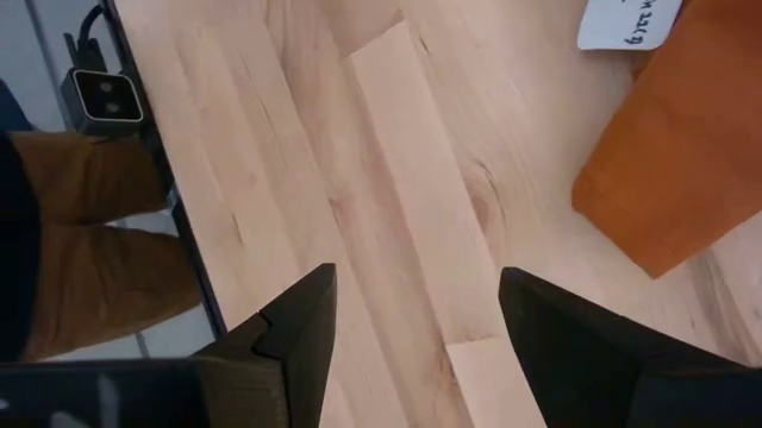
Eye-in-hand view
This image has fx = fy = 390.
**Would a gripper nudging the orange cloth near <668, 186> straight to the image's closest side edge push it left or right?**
Right

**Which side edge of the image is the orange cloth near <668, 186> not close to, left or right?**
Left

